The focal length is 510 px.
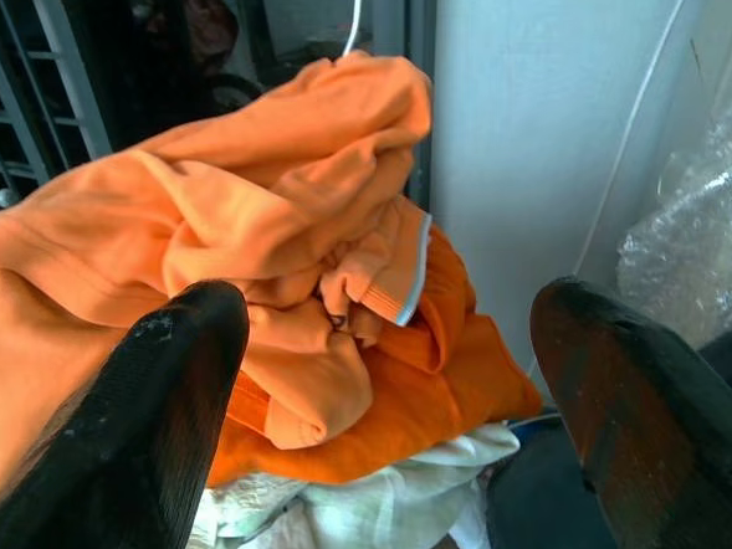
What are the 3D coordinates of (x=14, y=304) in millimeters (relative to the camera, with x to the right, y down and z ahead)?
(-144, 12, 206)

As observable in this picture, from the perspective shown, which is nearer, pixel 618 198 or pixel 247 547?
pixel 247 547

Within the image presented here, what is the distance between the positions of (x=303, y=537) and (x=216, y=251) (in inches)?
5.13

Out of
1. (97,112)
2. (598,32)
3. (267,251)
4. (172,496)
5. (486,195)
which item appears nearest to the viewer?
(172,496)

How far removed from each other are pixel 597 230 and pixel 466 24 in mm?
370

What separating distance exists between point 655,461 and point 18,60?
4.264ft

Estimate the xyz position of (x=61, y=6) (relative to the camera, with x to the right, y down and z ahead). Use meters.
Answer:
(-0.559, -0.492, 0.927)

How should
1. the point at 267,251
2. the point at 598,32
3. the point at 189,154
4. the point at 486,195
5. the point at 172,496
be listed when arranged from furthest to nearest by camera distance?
the point at 486,195
the point at 598,32
the point at 189,154
the point at 267,251
the point at 172,496

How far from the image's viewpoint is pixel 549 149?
0.773 m

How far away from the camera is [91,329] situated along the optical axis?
0.713 feet

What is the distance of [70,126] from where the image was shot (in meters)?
1.087

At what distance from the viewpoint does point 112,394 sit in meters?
0.062

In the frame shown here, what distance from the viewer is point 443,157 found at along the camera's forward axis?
33.00 inches

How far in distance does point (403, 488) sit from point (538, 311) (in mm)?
175

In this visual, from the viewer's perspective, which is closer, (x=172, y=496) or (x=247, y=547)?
(x=172, y=496)

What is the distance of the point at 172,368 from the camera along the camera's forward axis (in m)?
0.067

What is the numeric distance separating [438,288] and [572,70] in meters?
0.564

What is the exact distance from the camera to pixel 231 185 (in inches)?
8.33

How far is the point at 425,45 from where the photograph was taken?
0.739 metres

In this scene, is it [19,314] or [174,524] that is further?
[19,314]

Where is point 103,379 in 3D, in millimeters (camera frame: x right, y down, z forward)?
(-33, 13, 64)

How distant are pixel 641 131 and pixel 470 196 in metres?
0.264

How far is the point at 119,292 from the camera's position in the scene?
0.218m
